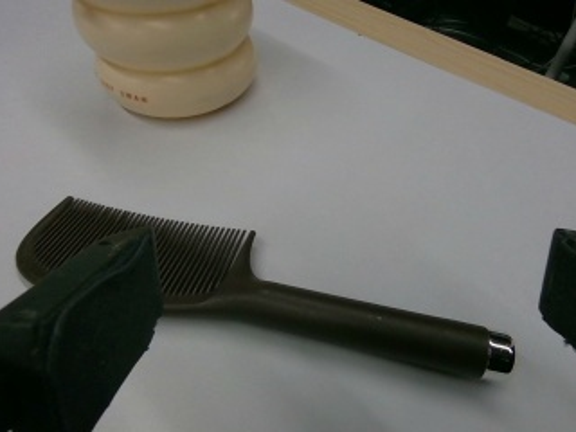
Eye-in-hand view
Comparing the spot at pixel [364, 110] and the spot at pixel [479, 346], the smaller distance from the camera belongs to the spot at pixel [479, 346].
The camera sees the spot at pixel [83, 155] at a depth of 234 millimetres.
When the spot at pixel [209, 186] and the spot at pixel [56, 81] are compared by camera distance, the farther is the spot at pixel [56, 81].
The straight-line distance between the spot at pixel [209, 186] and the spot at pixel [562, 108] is 279 millimetres.
